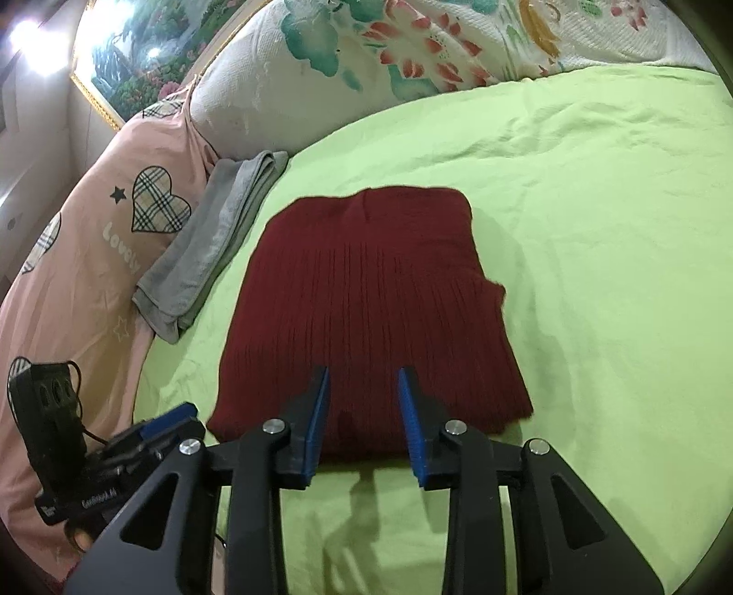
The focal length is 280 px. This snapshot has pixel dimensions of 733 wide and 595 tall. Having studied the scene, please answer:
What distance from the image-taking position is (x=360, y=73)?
0.389 m

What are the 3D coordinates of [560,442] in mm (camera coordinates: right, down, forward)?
(104, 74, 109)

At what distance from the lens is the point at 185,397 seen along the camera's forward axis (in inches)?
13.00

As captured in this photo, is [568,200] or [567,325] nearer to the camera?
[567,325]

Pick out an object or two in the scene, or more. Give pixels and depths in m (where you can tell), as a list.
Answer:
- sweater (371, 311): 0.165 m
- pink cover (68, 284)

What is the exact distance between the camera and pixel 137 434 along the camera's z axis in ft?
0.513

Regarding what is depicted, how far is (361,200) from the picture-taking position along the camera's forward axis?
0.863 feet

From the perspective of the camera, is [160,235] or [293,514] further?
[160,235]

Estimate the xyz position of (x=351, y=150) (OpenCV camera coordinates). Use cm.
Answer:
(-2.1, -26.9, 44.3)

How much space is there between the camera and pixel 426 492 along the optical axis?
13.5cm

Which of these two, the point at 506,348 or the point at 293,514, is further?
the point at 293,514

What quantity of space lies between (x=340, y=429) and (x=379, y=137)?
1.444 ft

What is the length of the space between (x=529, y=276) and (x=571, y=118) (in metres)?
0.234

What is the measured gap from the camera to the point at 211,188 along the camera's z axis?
621mm

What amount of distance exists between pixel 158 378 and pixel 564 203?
0.633 meters

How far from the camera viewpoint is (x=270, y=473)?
6.0cm

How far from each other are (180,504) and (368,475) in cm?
13.9

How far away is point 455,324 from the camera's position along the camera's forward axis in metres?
0.144
